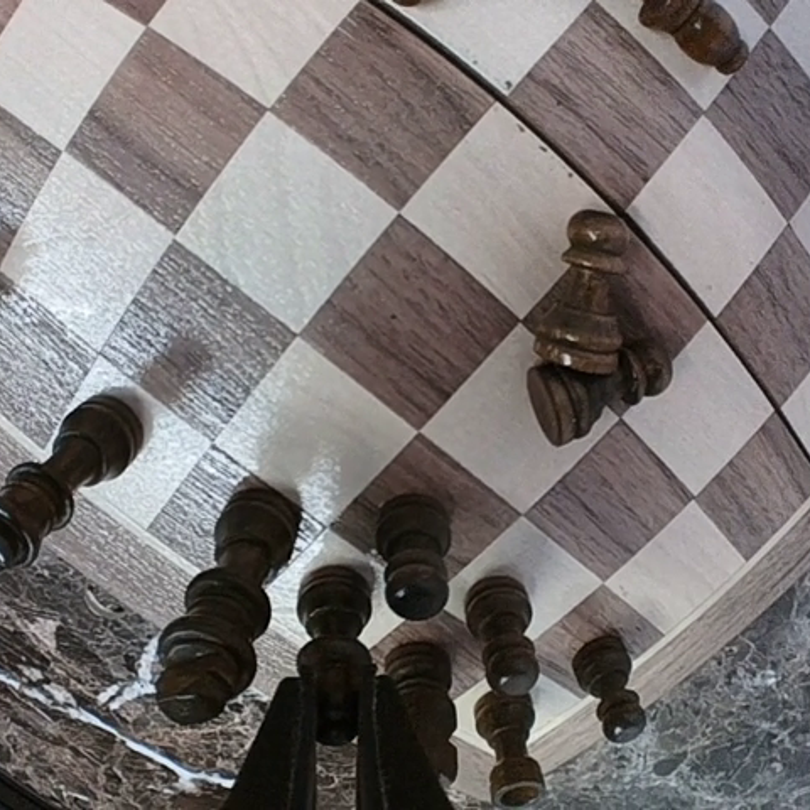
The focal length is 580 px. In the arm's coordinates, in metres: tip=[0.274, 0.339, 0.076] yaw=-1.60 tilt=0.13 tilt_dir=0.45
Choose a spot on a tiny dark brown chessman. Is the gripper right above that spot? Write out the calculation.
Tiny dark brown chessman: at (205, 648)
Where the gripper would land: (335, 695)
Offset right in the image ≈ -0.019 m
Offset up in the image ≈ 0.018 m
Image right, in the arm's axes = (cos(yaw), sin(yaw)) = (cos(-1.60), sin(-1.60)) = (-0.029, -1.000)
Image up, in the arm's axes = (-sin(yaw), cos(yaw)) = (1.000, -0.029)
Move = offset right × image right + offset up × image up = -0.019 × (-0.029, -1.000) + 0.018 × (1.000, -0.029) = (0.019, 0.018) m
Target = tip + move = (0.274, 0.339) + (0.019, 0.018) = (0.293, 0.357) m
Distance to move = √(0.019² + 0.018²) = 0.026 m
Lined up (within 0.02 m)? 0.026 ≥ 0.02, so no
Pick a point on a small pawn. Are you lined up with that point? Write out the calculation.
Small pawn: at (603, 662)
Where the gripper would land: (335, 695)
Offset right in the image ≈ 0.066 m
Offset up in the image ≈ -0.021 m (as if seen from straight overhead; perspective puts the point's pixel above the landing spot)
Image right, in the arm's axes = (cos(yaw), sin(yaw)) = (cos(-1.60), sin(-1.60)) = (-0.029, -1.000)
Image up, in the arm's axes = (-sin(yaw), cos(yaw)) = (1.000, -0.029)
Move = offset right × image right + offset up × image up = 0.066 × (-0.029, -1.000) + (-0.021) × (1.000, -0.029) = (-0.023, -0.065) m
Target = tip + move = (0.274, 0.339) + (-0.023, -0.065) = (0.251, 0.274) m
Distance to move = √((-0.023)² + (-0.065)²) = 0.069 m
Lined up (within 0.02 m)? 0.069 ≥ 0.02, so no
